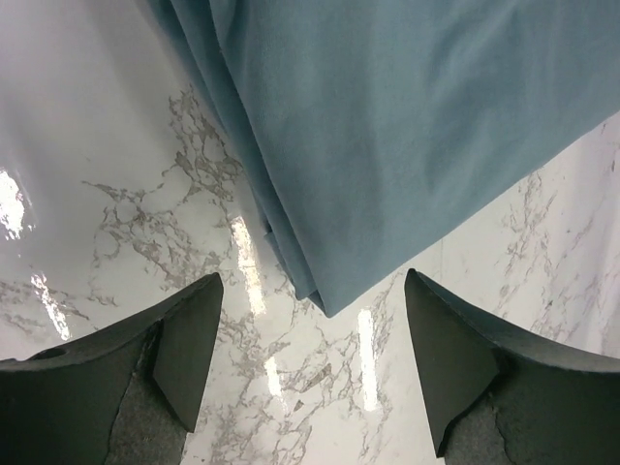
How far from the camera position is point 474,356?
84 millimetres

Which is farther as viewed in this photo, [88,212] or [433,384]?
[88,212]

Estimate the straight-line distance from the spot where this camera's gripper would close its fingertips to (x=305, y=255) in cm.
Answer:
1.8

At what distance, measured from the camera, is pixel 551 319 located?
40.7 cm

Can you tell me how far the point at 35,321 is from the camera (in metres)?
0.153

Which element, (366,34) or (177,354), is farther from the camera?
(366,34)

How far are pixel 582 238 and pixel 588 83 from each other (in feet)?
0.780

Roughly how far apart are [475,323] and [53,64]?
0.159 m

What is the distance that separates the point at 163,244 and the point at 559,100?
0.212m

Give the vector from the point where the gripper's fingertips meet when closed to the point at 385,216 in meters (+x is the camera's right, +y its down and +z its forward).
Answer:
(0.032, -0.026, 0.019)

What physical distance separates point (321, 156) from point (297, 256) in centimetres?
4.8

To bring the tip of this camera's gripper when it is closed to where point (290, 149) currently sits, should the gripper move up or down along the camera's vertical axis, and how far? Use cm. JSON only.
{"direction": "up", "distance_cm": 5.0}

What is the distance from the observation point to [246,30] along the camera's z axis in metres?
0.120

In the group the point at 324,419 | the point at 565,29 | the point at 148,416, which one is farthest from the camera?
the point at 324,419

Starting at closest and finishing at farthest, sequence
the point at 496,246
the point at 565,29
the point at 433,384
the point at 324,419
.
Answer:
the point at 433,384 < the point at 565,29 < the point at 324,419 < the point at 496,246

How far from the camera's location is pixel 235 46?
124mm

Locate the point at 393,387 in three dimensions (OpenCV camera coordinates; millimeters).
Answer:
(61, 120, 295)

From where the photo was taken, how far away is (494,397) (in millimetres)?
75

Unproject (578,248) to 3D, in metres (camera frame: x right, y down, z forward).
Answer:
(0.271, 0.015, 0.387)

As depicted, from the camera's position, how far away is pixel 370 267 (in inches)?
7.07

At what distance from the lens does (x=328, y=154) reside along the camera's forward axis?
0.148 metres

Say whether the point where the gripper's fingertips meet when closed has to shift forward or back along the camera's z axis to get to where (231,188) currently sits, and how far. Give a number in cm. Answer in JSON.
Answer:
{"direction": "forward", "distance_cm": 2.9}

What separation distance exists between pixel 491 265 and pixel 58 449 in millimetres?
314

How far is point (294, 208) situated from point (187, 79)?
2.71 inches

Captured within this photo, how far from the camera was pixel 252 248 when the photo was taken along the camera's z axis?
0.194m

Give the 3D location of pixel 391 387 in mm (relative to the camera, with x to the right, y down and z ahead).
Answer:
(59, 119, 294)

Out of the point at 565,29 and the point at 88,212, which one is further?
the point at 565,29
